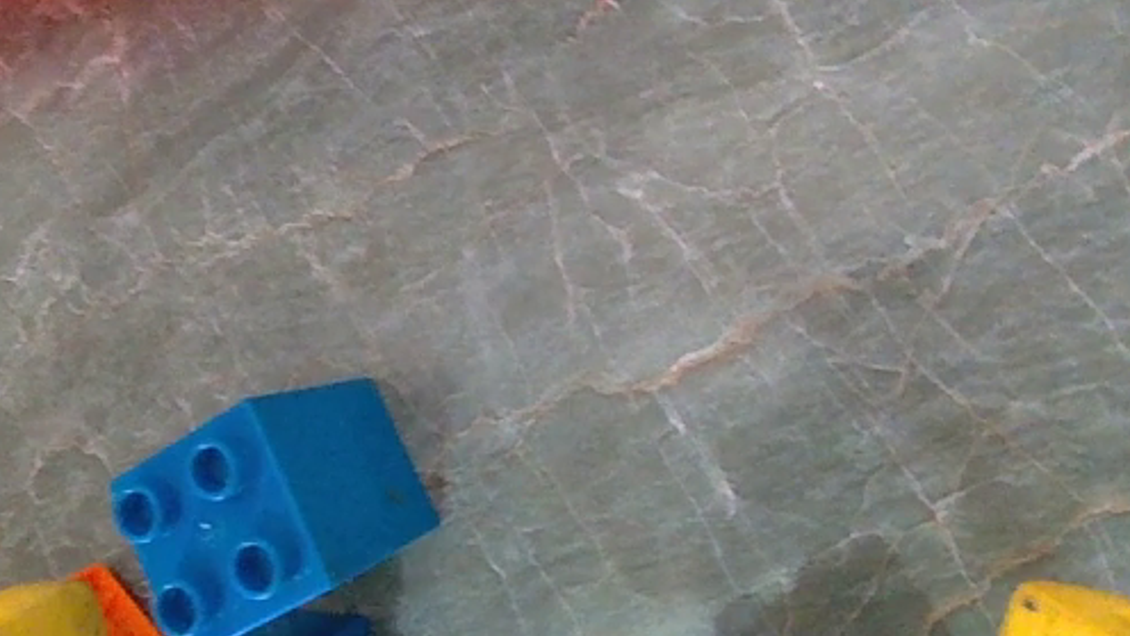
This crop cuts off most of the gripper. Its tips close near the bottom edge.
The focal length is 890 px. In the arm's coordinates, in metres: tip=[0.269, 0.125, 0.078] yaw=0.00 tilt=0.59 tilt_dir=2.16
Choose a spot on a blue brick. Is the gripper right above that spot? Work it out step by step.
Blue brick: at (295, 491)
Going straight down, the gripper lands at: (681, 504)
Offset right in the picture: about -0.051 m
Offset up in the picture: about 0.006 m
Picture right, in the arm's axes = (cos(yaw), sin(yaw)) = (cos(0.00), sin(0.00)) = (1.000, 0.000)
Picture up, in the arm's axes = (-sin(yaw), cos(yaw)) = (0.000, 1.000)
Move = offset right * picture right + offset up * picture up = -0.051 * (1.000, 0.000) + 0.006 * (0.000, 1.000) = (-0.051, 0.006) m
Target = tip + move = (0.269, 0.125) + (-0.051, 0.006) = (0.218, 0.131) m
Length of the move = sqrt((-0.051)^2 + 0.006^2) = 0.051 m
Lined up (within 0.02 m)? 0.051 >= 0.02, so no
